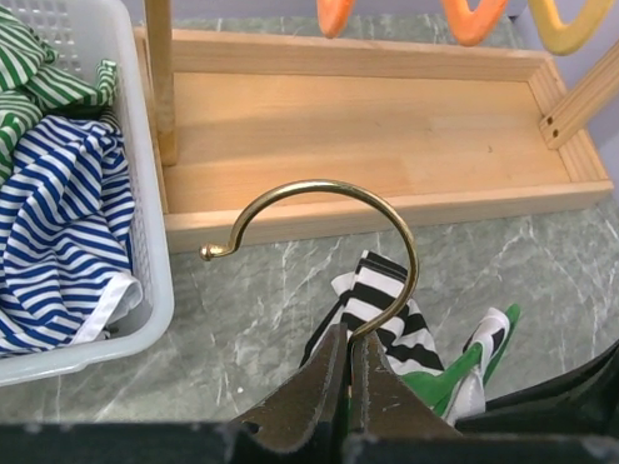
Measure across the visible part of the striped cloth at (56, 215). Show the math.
Physical span ≈ 16.7 cm
Edge pixels: (54, 116), (59, 345)
Span in the image = √((59 − 54)² + (345 − 116)²) = 229 px
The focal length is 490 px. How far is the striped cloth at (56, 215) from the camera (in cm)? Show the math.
Depth = focal length × physical span ÷ span in the image = 490 × 16.7 ÷ 229 = 35.7 cm
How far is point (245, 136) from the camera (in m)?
0.548
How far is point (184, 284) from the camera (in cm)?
47.0
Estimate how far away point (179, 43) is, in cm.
51.9
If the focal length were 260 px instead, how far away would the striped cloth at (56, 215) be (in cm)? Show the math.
Depth = focal length × physical span ÷ span in the image = 260 × 16.7 ÷ 229 = 19.0 cm
